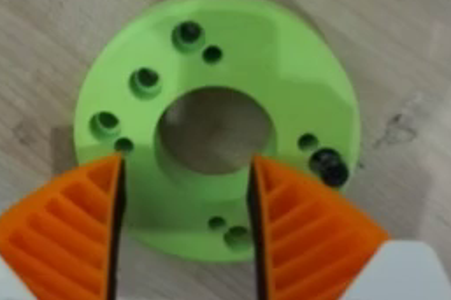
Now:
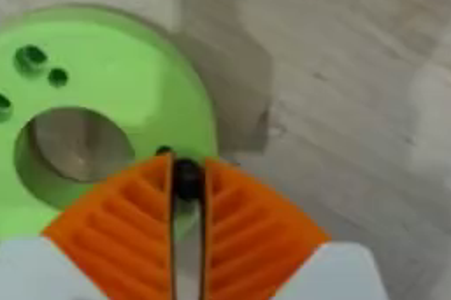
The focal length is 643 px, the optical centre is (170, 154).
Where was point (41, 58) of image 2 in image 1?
[196, 35]
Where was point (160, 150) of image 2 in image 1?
[302, 139]
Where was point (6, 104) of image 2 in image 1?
[152, 80]
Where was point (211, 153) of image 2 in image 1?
[351, 146]
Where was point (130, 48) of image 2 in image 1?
[289, 30]
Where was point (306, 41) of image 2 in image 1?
out of view
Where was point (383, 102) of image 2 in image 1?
out of view
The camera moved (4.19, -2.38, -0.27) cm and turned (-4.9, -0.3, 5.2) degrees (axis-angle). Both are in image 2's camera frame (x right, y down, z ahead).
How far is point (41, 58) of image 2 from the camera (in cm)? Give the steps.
In image 1: (196, 35)
Lens distortion: small
With the camera's turn undone = (196, 35) rotated by (4.9, 0.3, -5.2) degrees = (186, -25)
Disparity in x = 186 - 41 = 145 px
Pixels from centre = 186 - 170 = 16 px
Depth = (focal length * move right - pixels from centre * move ahead) / disparity = (643 * 4.19 - 16 * (-0.27)) / 145 = (2694.17 - (-4.32)) / 145 = 2698.49 / 145 = 18.6 cm
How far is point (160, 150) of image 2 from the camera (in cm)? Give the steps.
In image 1: (302, 139)
Lens distortion: small
With the camera's turn undone = (302, 139) rotated by (4.9, 0.3, -5.2) degrees = (302, 72)
Disparity in x = 302 - 160 = 142 px
Pixels from centre = 302 - 170 = 132 px
Depth = (focal length * move right - pixels from centre * move ahead) / disparity = (643 * 4.19 - 132 * (-0.27)) / 142 = (2694.17 - (-35.64)) / 142 = 2729.81 / 142 = 19.2 cm
